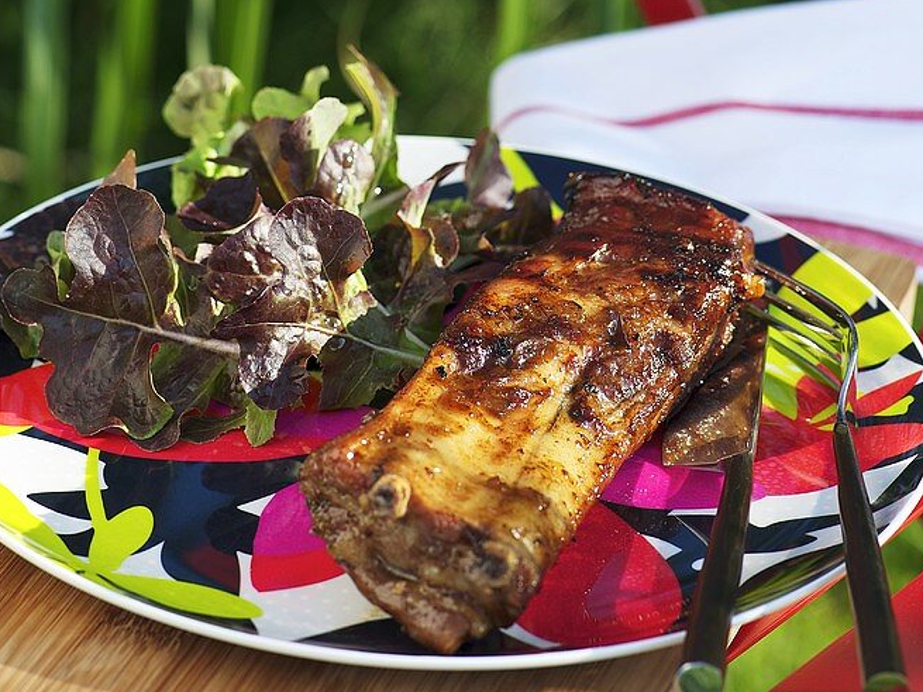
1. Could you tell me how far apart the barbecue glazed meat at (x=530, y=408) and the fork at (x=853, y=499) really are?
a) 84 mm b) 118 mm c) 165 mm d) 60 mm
a) 84 mm
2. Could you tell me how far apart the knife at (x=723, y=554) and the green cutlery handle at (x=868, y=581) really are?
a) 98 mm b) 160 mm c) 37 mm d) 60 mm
c) 37 mm
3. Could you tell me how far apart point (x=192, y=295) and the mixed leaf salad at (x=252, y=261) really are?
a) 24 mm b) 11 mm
a) 24 mm
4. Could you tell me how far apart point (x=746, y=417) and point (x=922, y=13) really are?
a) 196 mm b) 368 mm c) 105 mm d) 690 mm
b) 368 mm
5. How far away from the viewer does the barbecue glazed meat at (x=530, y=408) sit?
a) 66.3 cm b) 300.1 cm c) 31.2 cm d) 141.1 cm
a) 66.3 cm
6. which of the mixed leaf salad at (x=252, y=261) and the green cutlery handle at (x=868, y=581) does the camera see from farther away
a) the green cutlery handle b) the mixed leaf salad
b) the mixed leaf salad
